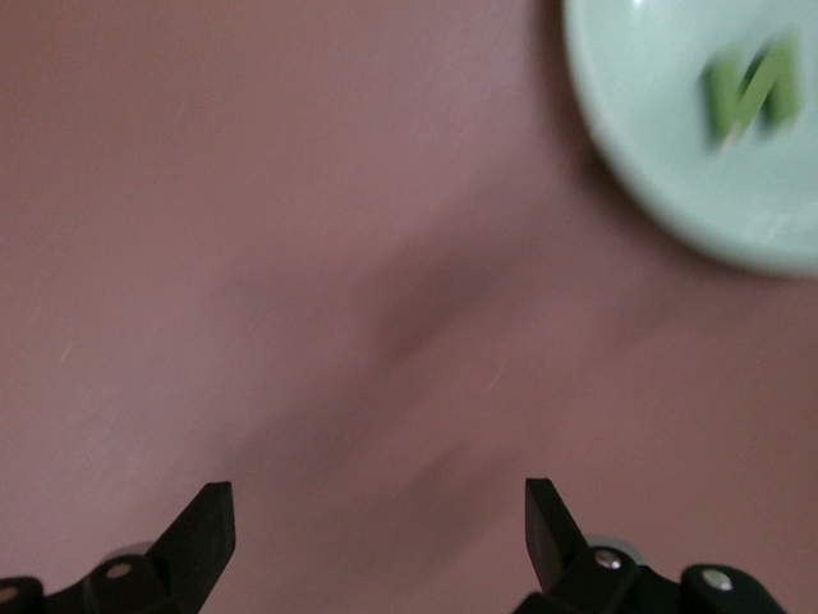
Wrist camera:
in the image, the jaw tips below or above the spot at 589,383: Below.
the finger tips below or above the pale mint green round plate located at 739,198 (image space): Below.
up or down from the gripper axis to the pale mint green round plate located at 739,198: Up.
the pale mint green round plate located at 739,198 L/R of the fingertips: Right.
